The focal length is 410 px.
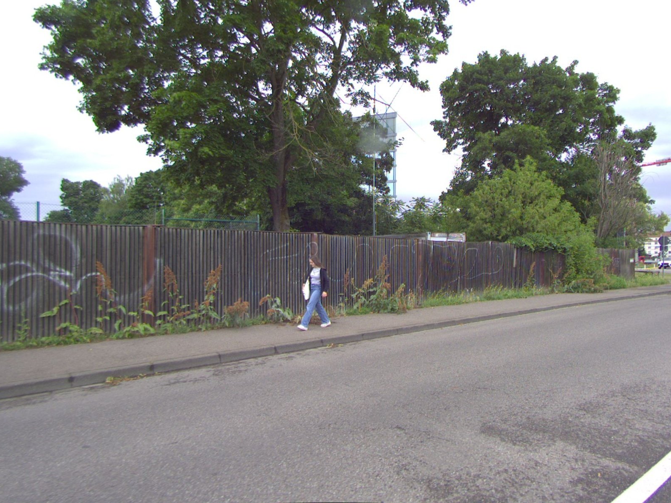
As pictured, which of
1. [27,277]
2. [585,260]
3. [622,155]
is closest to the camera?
[27,277]

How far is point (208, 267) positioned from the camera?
26.4 feet

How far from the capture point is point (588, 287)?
18.5m

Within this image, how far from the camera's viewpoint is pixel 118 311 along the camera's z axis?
25.8 feet

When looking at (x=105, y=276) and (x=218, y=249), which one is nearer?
(x=105, y=276)

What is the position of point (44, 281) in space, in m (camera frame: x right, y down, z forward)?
(-5.11, 0.52, 7.25)

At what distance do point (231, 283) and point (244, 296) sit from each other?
448mm

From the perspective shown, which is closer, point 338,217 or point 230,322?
point 230,322

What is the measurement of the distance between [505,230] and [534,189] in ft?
8.21

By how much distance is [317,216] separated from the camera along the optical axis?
3598 cm

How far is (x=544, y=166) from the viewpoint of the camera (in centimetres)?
2443

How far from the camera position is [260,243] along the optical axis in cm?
978

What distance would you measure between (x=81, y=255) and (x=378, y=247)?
24.5 feet

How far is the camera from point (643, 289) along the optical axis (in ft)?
61.3

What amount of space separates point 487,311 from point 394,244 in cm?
321

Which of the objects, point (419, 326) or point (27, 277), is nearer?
point (27, 277)

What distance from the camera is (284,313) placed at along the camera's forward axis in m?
9.50

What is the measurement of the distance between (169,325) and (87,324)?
139 cm

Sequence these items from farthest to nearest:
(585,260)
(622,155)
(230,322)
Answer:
(622,155) > (585,260) > (230,322)

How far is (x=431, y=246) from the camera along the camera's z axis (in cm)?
1348

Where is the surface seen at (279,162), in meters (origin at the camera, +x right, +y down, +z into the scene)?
(-2.68, -4.09, 19.85)

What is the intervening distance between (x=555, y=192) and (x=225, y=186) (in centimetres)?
1736

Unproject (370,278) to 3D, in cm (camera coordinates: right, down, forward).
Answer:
(99, 73, 1181)
